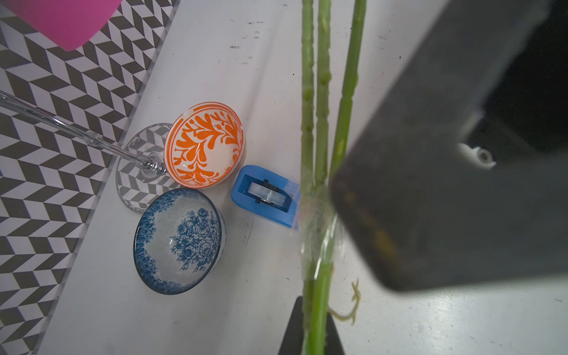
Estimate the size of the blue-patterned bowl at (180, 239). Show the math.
Real size ~ 11.8 cm
Edges: (145, 211), (210, 272)
Size in the image = sqrt((210 - 145)**2 + (272 - 211)**2) = 89 px
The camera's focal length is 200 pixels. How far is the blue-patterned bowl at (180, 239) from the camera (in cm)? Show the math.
Distance = focal length * real size / size in the image = 200 * 11.8 / 89 = 26.5 cm
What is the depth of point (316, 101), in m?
0.073
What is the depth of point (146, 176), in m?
0.321
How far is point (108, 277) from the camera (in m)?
0.315
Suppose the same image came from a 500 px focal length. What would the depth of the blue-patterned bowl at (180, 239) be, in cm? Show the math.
Distance = focal length * real size / size in the image = 500 * 11.8 / 89 = 66.3 cm
